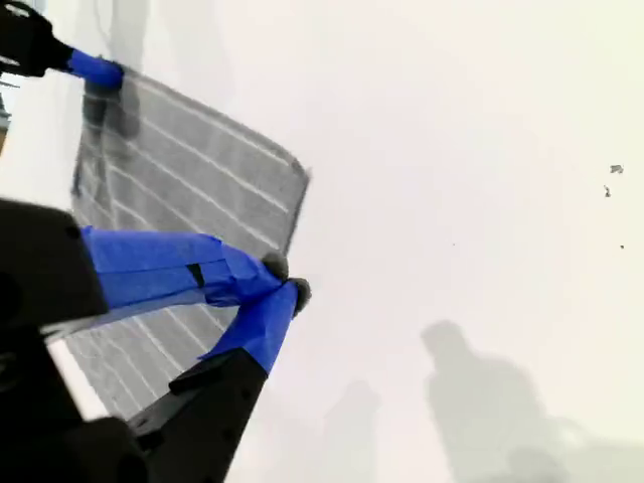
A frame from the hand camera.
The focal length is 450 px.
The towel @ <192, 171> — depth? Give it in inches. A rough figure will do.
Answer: 15
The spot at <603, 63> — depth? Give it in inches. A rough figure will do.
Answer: 7
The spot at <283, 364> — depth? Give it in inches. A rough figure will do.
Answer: 12
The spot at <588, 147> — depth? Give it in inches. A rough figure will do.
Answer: 7
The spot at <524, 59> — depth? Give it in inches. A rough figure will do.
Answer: 8
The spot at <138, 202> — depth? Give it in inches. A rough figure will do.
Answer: 18
